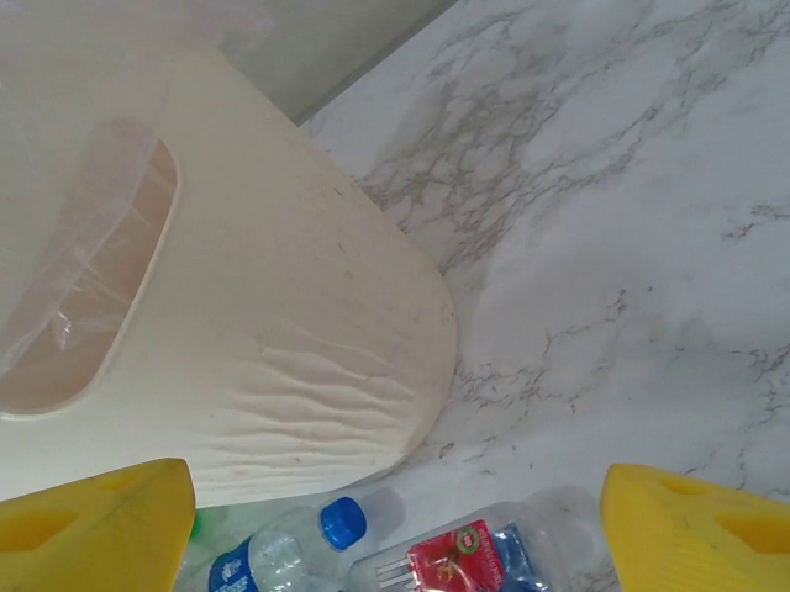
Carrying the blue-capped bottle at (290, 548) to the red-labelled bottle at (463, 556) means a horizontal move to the right in the frame.
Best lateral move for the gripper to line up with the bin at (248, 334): left.
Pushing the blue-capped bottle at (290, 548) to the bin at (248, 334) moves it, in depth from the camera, closer
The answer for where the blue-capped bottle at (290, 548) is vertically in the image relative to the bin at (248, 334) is down.
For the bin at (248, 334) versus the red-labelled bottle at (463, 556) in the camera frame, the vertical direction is up.
